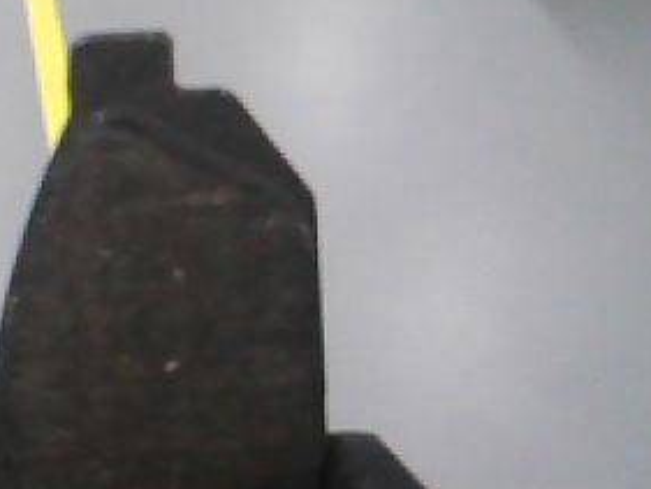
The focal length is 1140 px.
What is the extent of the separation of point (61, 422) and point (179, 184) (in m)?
0.05

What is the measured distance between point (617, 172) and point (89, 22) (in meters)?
0.96

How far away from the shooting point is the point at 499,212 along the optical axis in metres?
1.83

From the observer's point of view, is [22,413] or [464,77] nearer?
[22,413]

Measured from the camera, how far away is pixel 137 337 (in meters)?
0.14

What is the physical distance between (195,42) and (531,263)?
2.497 feet

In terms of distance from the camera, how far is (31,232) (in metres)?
0.15

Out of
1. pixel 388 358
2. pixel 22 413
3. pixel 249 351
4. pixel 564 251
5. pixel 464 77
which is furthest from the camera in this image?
pixel 464 77

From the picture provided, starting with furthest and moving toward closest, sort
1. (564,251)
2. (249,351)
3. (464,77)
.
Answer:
1. (464,77)
2. (564,251)
3. (249,351)

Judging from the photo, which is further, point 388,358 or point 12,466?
point 388,358

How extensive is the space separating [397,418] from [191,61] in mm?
846

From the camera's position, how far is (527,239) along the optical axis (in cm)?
178.5

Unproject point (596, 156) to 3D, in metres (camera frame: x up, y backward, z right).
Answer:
(0.145, -1.971, 0.438)

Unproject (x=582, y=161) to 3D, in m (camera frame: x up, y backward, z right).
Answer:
(0.137, -1.960, 0.414)

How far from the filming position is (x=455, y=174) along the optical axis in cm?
189.1

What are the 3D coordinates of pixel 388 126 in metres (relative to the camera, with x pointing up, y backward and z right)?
(0.200, -1.969, 0.104)

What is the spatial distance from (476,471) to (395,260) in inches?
15.09

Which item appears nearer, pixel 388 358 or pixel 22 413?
pixel 22 413

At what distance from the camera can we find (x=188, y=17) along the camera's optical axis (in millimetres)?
2178

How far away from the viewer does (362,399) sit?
1.50m

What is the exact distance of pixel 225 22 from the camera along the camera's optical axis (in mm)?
2179

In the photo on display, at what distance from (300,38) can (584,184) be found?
59.6cm

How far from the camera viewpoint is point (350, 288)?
5.432 feet
